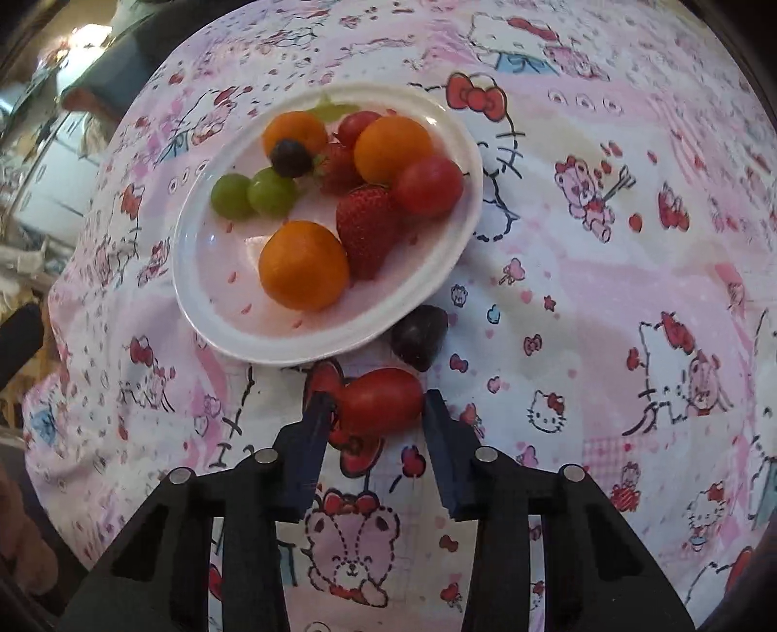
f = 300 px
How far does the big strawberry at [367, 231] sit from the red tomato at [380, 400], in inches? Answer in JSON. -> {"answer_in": 3.0}
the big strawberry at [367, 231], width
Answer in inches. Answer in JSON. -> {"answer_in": 1.2}
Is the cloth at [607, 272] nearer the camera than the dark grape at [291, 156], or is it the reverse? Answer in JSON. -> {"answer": "cloth"}
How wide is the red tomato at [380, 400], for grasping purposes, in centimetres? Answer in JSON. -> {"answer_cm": 3.4}
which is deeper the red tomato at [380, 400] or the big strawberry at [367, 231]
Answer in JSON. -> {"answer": "big strawberry"}
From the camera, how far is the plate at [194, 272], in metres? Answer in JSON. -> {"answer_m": 0.167}
